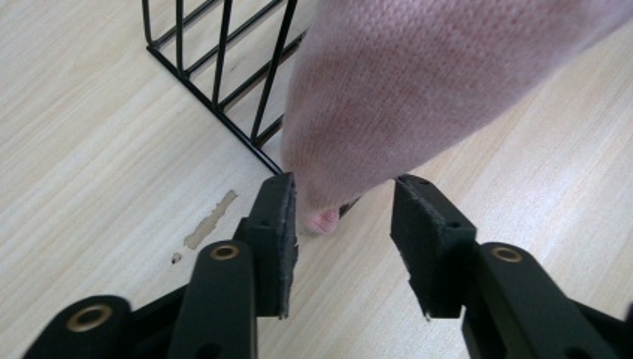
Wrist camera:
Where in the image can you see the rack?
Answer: x=217, y=74
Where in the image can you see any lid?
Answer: Can't see any lid.
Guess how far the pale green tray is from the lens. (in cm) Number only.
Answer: No pale green tray visible.
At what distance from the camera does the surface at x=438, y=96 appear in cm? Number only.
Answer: 6.5
